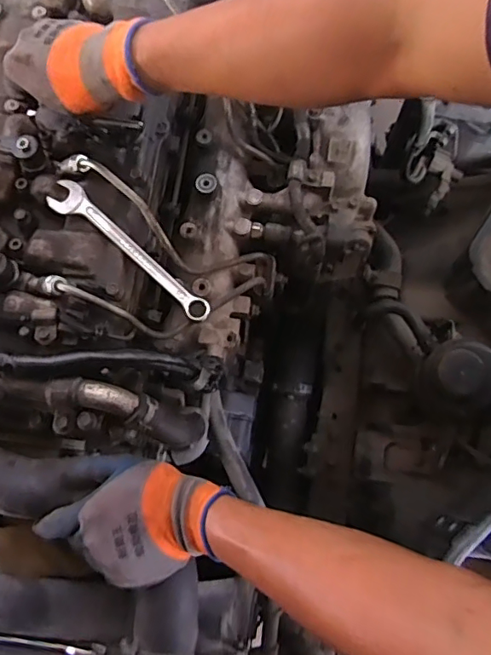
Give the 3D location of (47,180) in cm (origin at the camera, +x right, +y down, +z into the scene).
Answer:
(-20.1, -14.9, 52.5)

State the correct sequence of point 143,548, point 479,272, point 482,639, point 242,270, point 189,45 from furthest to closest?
1. point 479,272
2. point 242,270
3. point 143,548
4. point 189,45
5. point 482,639

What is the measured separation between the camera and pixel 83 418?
47.0cm

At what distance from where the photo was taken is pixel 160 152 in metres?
0.581

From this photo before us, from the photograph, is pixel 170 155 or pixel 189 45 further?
pixel 170 155

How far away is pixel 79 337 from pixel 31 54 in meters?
0.244

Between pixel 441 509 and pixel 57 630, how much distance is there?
49.2 cm

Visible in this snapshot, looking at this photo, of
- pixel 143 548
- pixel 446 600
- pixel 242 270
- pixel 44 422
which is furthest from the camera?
pixel 242 270

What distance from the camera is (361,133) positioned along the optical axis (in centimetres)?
58.8

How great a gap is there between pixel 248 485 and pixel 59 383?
25.1 cm

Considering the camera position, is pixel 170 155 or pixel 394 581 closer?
pixel 394 581

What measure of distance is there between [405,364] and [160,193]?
41.5 centimetres

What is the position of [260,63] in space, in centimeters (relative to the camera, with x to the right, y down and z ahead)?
(1.1, -19.0, 36.9)

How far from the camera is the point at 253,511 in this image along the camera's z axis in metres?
0.420

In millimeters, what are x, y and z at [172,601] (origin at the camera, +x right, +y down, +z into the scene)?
(-68, 257, 492)

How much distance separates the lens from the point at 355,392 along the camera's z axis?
31.36 inches

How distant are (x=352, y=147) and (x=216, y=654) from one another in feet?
1.805

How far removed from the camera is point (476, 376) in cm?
56.3

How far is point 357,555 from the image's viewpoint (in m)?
0.344

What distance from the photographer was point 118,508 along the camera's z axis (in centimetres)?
44.8

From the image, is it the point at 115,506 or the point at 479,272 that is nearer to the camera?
the point at 115,506

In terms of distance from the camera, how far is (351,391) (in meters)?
0.796

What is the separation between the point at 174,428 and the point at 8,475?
0.160 meters
